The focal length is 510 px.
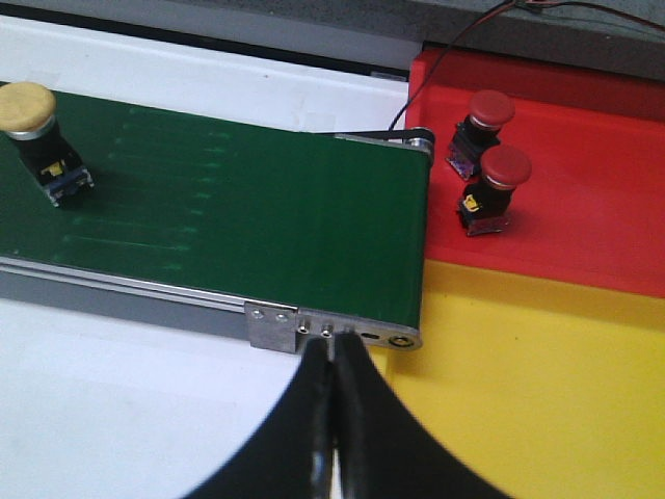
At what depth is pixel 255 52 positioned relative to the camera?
555 mm

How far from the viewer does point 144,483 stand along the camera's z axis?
324mm

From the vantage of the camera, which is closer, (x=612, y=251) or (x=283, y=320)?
(x=283, y=320)

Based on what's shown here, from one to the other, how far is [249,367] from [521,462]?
7.65 inches

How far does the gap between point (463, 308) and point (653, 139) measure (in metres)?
0.295

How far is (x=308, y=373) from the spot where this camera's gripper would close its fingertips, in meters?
0.025

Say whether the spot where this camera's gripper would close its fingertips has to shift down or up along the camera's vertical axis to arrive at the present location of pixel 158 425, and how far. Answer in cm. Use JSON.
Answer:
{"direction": "down", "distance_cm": 9.3}

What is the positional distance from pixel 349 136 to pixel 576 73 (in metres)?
0.264

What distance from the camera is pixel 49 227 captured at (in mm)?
339

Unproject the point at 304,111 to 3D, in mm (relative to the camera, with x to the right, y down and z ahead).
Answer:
(-24, -126, 512)

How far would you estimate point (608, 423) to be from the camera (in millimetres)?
360

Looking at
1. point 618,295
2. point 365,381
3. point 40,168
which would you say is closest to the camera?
point 365,381

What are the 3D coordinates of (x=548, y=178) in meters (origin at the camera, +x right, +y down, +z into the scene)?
(0.206, -0.056, 0.486)

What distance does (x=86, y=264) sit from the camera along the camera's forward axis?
32.6 centimetres

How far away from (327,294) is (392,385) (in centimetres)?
9.1

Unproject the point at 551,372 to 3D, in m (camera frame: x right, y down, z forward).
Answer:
(0.163, 0.099, 0.378)

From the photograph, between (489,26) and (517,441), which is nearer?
(517,441)

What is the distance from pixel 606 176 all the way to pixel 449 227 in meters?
0.172

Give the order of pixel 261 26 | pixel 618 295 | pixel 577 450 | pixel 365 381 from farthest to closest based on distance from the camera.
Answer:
pixel 261 26 > pixel 618 295 > pixel 577 450 > pixel 365 381

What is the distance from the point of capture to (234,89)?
0.522 metres

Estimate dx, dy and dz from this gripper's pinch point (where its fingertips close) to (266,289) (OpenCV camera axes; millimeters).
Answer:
(-43, 1, 209)

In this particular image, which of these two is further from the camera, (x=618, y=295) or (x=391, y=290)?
(x=618, y=295)

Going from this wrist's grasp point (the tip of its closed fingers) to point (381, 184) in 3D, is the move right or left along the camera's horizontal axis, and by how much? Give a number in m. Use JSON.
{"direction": "right", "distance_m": 0.036}

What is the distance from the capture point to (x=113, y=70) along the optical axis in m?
0.524

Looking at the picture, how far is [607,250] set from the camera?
17.42 inches

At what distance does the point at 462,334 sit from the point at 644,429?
0.447 ft

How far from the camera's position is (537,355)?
1.263 ft
